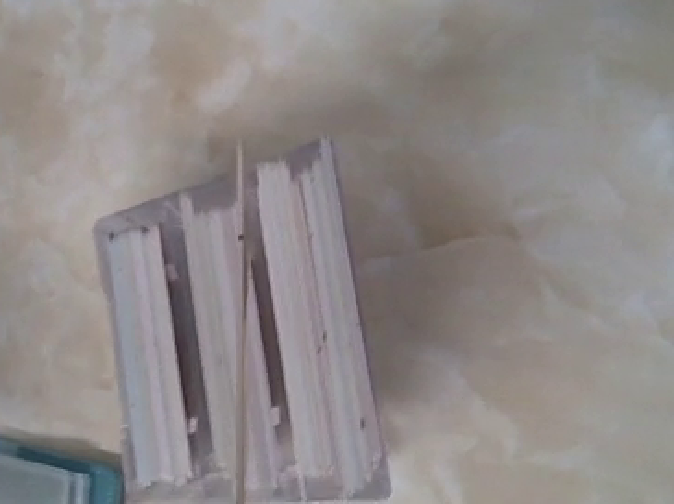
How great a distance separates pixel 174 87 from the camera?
12.01 inches

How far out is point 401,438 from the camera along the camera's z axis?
261 millimetres

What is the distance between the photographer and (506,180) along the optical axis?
0.846 feet

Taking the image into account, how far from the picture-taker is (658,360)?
23.8 centimetres

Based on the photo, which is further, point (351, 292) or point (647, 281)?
point (647, 281)

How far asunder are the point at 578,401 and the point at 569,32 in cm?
12.2

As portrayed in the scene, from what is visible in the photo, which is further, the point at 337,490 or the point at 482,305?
the point at 482,305

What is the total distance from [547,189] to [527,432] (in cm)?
8.1

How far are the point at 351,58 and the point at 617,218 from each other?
110mm

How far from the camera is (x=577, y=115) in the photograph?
0.830 feet

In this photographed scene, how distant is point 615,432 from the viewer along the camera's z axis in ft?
0.785

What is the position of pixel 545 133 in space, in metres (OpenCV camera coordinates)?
(0.068, -0.039, 0.255)

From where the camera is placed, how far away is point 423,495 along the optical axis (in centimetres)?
25.6

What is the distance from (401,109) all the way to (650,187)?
86 millimetres

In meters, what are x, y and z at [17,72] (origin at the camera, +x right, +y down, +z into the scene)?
(-0.152, -0.086, 0.334)

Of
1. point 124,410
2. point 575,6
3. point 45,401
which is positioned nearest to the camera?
point 124,410

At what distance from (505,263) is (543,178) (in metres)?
0.031

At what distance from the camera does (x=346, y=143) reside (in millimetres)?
278

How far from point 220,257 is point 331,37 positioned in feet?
0.348

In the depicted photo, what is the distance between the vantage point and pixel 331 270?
0.650ft

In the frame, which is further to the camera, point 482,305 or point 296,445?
point 482,305

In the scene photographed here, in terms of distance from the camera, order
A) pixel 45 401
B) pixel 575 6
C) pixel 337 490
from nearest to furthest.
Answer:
pixel 337 490 → pixel 575 6 → pixel 45 401

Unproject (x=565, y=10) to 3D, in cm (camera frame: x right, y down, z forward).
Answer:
(7.5, -8.0, 25.7)
